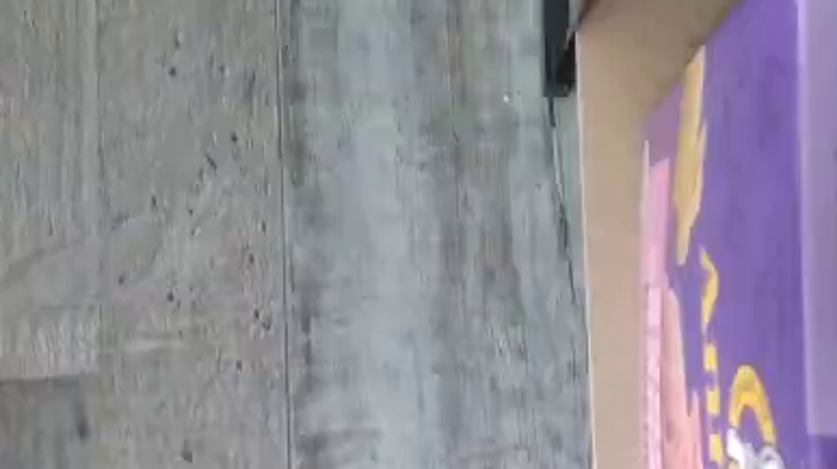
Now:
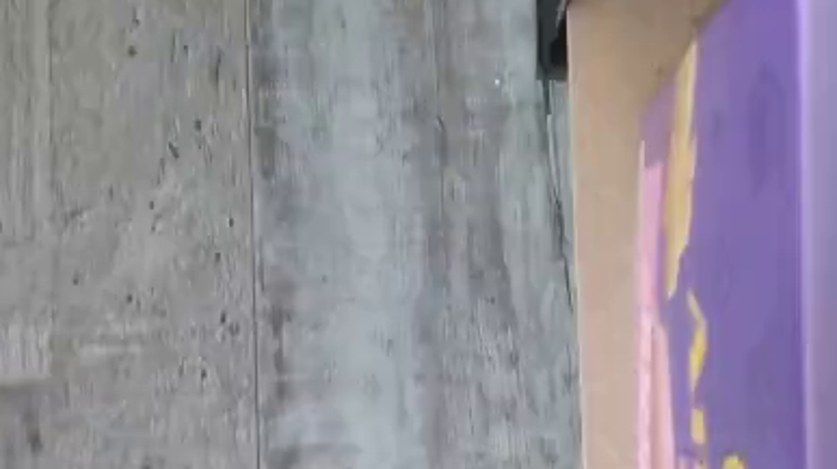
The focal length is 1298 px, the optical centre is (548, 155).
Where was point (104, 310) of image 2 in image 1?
[147, 307]
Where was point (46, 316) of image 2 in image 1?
[93, 313]
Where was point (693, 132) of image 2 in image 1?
[703, 120]
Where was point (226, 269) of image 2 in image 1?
[259, 269]
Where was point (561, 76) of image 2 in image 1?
[566, 92]
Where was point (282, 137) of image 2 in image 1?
[310, 149]
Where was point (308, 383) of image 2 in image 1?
[334, 374]
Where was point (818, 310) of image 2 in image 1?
[814, 228]
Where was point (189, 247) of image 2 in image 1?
[225, 250]
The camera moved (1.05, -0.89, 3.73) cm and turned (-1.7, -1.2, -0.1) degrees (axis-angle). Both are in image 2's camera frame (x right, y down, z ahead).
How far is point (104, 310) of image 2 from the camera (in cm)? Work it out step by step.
In image 1: (147, 307)
Lens distortion: small
Without the rotation = (147, 307) rotated by (1.7, 1.2, 0.1) degrees = (178, 267)
Shift in x = 178 - 104 = 74 px
Pixels from centre = 178 - 548 = -370 px
Depth = (focal length · move right - pixels from centre · move ahead) / shift = (1298 · 1.05 - (-370) · 3.73) / 74 = (1362.9 - (-1380.1)) / 74 = 2743 / 74 = 37.1 cm
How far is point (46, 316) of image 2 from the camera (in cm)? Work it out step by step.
In image 1: (93, 313)
Lens distortion: small
Without the rotation = (93, 313) rotated by (1.7, 1.2, 0.1) degrees = (124, 272)
Shift in x = 124 - 46 = 78 px
Pixels from centre = 124 - 548 = -424 px
Depth = (focal length · move right - pixels from centre · move ahead) / shift = (1298 · 1.05 - (-424) · 3.73) / 78 = (1362.9 - (-1581.52)) / 78 = 2944.42 / 78 = 37.7 cm
